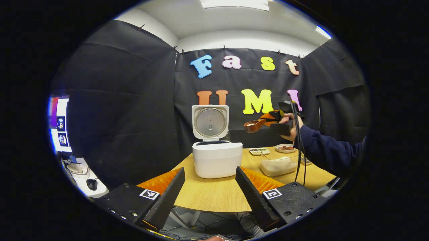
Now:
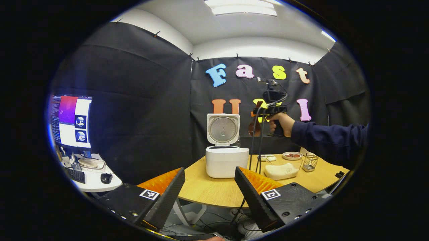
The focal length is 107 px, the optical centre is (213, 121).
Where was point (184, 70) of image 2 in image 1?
[168, 62]
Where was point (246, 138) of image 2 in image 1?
[236, 130]
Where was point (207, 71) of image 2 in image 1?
[192, 63]
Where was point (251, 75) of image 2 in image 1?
[238, 66]
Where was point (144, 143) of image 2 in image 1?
[127, 142]
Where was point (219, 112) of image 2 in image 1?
[205, 104]
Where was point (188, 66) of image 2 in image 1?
[172, 58]
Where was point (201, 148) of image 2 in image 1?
[188, 145]
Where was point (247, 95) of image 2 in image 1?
[234, 86]
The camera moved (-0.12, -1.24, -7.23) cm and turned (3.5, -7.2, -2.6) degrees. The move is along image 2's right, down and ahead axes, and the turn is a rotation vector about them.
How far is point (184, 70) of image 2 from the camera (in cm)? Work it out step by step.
In image 1: (168, 62)
Lens distortion: too large to triangulate
Depth by eye ≈ 114.0 cm
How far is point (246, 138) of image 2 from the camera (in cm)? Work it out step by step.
In image 1: (236, 130)
Lens distortion: small
Corrected for the turn = (236, 130) rotated by (-3.5, 7.2, 2.6) degrees = (250, 138)
Disparity in x = 250 − 246 = 4 px, too small to triangulate
Depth by eye ≈ 108.2 cm
